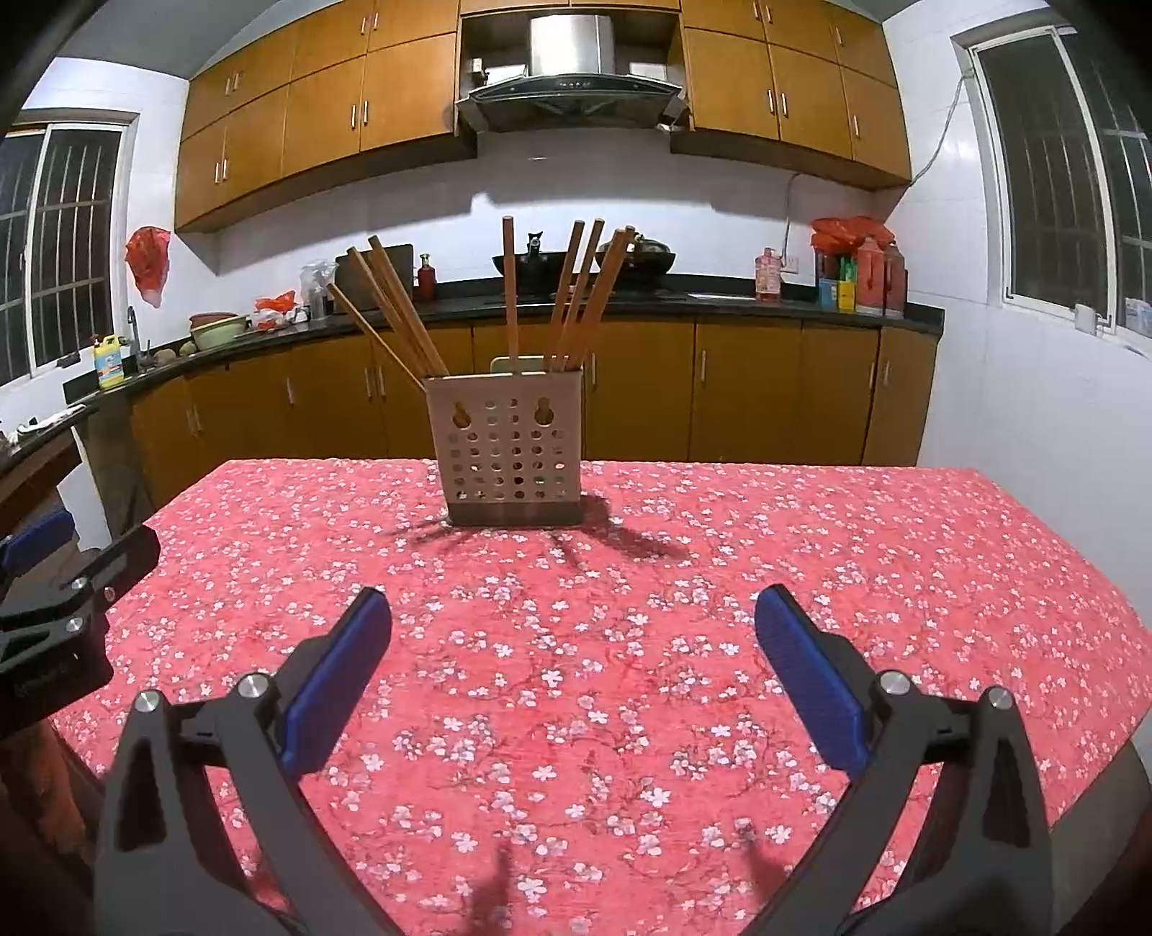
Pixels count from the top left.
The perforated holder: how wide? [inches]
5.0 in
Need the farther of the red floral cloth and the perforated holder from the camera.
the perforated holder
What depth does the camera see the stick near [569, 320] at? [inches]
12.6 in
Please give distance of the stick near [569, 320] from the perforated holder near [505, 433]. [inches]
4.4 in
